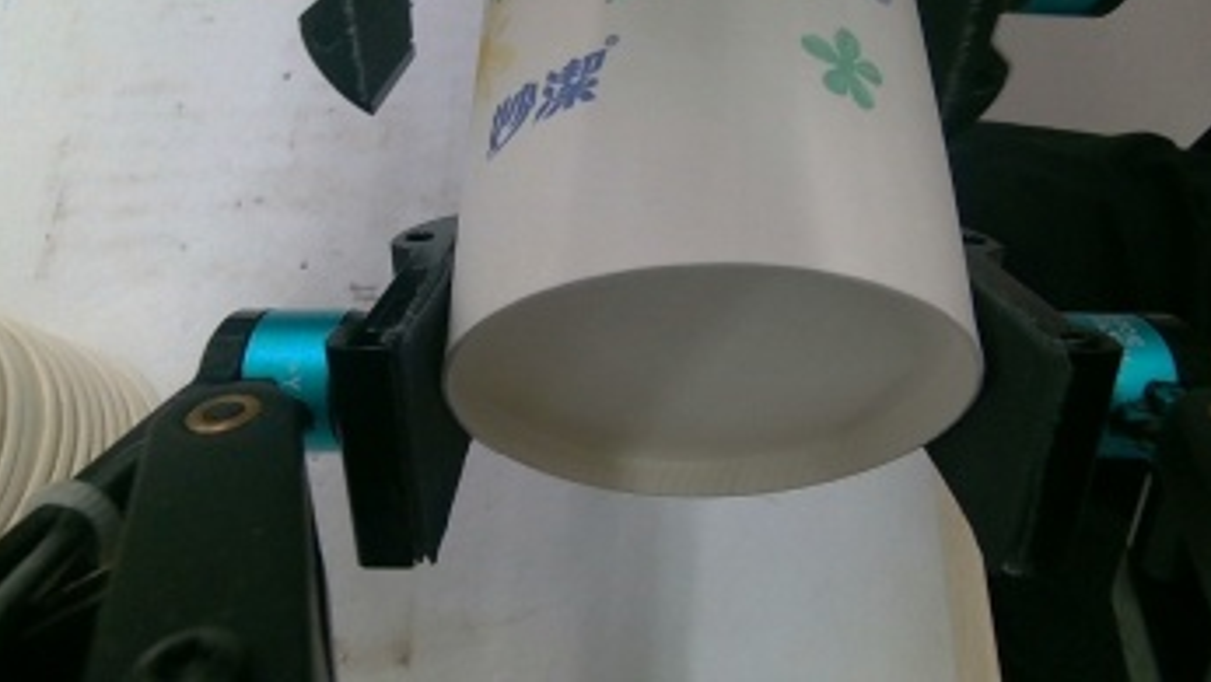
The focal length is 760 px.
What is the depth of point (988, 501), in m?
0.083
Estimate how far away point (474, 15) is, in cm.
26.8
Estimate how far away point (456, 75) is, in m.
0.257
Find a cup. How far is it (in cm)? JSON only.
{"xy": [701, 190], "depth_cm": 6.2}
